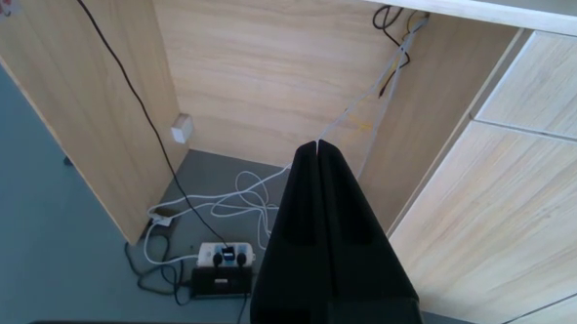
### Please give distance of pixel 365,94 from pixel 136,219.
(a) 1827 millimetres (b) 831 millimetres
(b) 831 millimetres

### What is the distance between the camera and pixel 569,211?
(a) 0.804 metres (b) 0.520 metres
(b) 0.520 metres

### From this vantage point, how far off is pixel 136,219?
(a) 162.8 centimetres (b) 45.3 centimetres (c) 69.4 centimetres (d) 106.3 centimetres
(d) 106.3 centimetres

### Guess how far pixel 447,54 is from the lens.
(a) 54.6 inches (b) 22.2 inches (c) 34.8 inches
(b) 22.2 inches

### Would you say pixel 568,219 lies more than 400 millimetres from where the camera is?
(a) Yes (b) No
(a) Yes

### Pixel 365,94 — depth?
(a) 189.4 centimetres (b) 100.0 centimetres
(b) 100.0 centimetres

